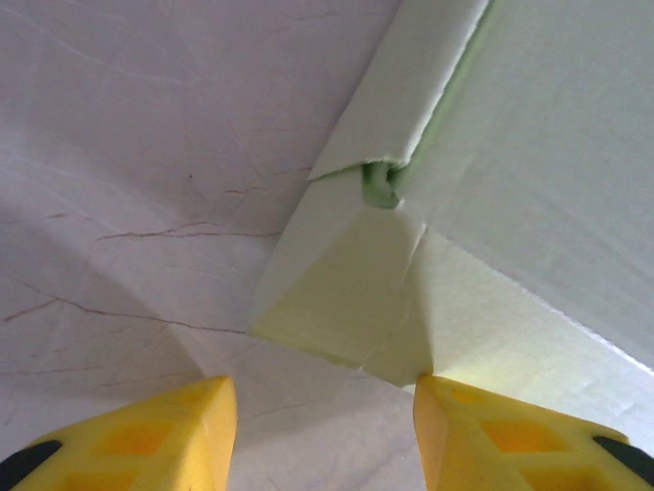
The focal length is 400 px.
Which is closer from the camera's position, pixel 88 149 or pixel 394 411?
pixel 88 149

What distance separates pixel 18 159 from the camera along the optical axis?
0.258 feet

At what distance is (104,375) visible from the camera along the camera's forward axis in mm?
87

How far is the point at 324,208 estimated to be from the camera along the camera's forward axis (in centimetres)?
7.3

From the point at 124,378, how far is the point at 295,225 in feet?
0.169

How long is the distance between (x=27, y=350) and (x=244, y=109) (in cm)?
6.9

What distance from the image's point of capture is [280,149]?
0.306 ft

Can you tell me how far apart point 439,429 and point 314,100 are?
7.5 centimetres

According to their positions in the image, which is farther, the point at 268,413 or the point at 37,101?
the point at 268,413

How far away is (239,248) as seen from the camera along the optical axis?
0.093 metres

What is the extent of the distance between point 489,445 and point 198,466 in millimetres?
48

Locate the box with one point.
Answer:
[531,153]

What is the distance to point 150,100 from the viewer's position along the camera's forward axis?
8.4cm

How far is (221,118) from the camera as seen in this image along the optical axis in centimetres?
8.9

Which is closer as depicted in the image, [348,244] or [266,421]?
[348,244]

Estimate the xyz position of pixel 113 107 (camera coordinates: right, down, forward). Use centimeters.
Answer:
(-4.3, -2.9, 8.2)

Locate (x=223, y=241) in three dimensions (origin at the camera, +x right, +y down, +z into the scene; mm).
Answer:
(-22, -1, 92)

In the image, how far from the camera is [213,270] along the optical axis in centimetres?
9.2
